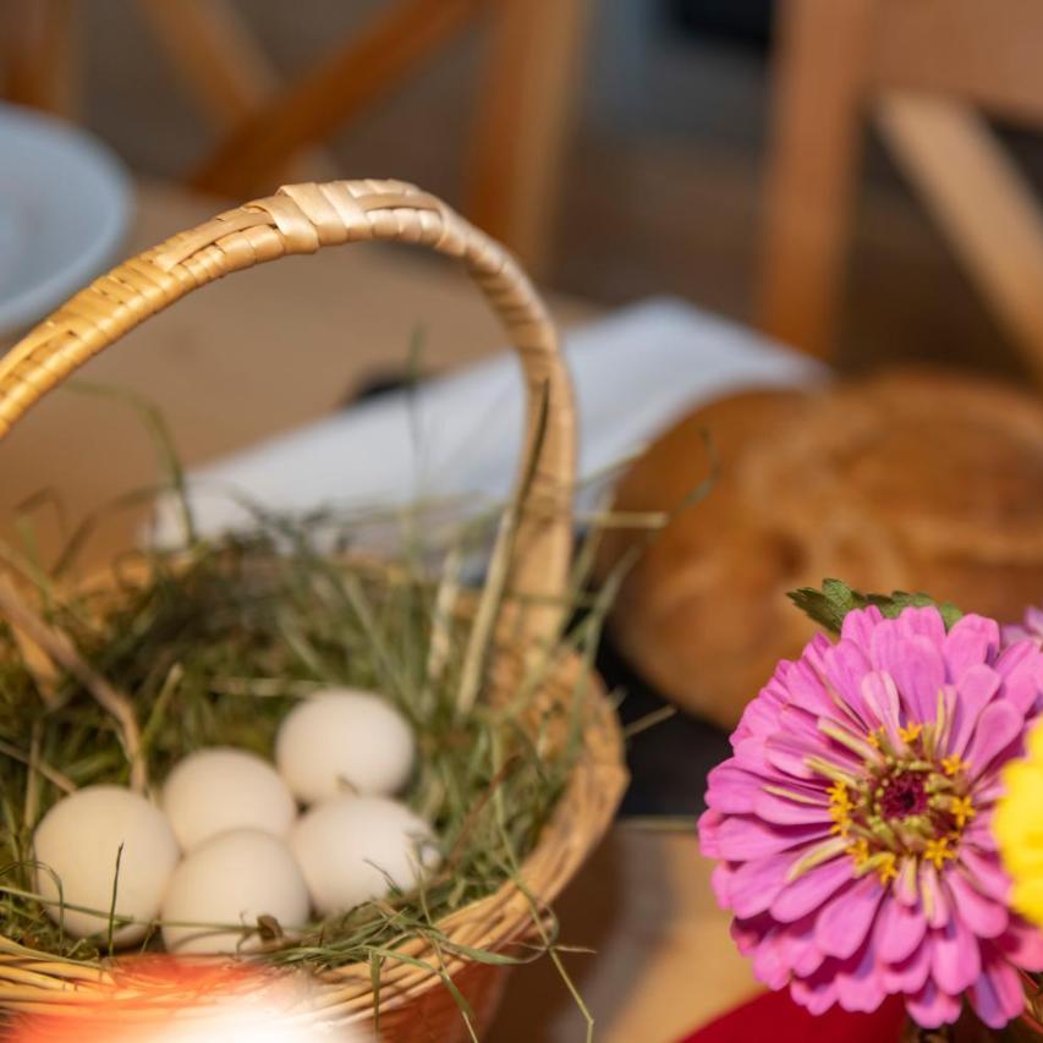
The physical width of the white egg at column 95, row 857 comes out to four centimetres.
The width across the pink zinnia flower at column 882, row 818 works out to ten centimetres.
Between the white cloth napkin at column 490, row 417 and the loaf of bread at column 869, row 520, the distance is twenty centimetres.
